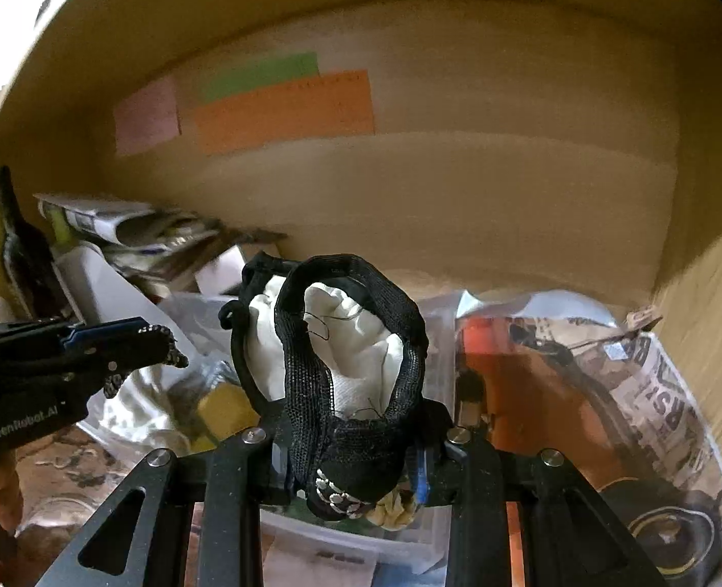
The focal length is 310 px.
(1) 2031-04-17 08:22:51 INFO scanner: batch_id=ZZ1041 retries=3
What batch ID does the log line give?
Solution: The batch ID in the log line is ZZ1041.
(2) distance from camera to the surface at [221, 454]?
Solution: It's about 6.9 cm away.
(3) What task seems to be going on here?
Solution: Moving a fabric item at a plastic bin
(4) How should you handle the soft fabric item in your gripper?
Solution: Hold it gently but securely so the fabric doesn't slip or snag in the jaws.
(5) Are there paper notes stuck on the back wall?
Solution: Yes, there are.
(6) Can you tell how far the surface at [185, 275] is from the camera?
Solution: Approximately 30.1 cm.
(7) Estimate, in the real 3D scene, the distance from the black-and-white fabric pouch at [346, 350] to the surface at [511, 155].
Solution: Straight line: 24.1 cm.
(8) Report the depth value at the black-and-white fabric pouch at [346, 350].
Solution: 10.1 cm, roughly.
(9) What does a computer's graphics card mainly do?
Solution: It mainly renders the images that are shown on the display.
